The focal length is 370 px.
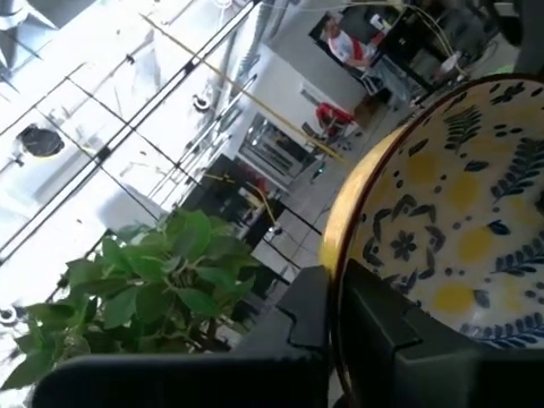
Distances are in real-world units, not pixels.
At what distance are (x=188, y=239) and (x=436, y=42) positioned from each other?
4450mm

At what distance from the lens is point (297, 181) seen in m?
5.18

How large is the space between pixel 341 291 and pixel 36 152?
3.93m

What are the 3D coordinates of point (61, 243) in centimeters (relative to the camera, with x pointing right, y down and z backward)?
(-200.0, 37.5, -359.5)

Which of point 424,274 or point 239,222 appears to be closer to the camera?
point 424,274

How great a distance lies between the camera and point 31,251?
352.2 cm

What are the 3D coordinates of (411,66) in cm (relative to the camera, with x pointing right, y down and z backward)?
(156.2, -153.3, -399.9)

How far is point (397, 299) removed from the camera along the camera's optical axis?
76 millimetres

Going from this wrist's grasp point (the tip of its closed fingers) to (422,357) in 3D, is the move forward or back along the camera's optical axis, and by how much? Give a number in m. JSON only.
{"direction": "back", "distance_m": 0.059}

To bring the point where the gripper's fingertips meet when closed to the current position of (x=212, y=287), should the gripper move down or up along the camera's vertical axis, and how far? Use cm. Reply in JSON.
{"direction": "down", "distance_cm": 5.5}

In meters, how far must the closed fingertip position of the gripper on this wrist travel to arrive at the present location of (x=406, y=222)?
0.05

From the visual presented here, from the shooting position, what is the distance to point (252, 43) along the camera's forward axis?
4.81m

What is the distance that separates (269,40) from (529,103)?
17.520 feet

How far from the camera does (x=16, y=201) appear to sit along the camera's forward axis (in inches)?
137.77

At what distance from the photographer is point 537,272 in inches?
5.66

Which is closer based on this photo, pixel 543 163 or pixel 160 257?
pixel 543 163

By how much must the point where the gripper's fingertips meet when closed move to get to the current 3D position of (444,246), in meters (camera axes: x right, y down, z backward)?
(0.055, -0.003, -0.039)

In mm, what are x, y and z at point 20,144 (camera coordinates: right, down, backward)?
(-2212, -525, -3351)

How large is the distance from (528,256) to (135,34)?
14.555ft

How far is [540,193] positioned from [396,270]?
0.07m

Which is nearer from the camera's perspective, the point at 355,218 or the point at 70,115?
the point at 355,218

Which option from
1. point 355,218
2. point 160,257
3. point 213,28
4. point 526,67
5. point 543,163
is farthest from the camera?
point 213,28

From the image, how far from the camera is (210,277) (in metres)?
0.33

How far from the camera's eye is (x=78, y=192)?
144.89 inches

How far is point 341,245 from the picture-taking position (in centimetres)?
9.2

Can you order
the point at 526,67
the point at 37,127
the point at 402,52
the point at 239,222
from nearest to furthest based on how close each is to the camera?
1. the point at 526,67
2. the point at 239,222
3. the point at 37,127
4. the point at 402,52

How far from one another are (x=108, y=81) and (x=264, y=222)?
2.50 m
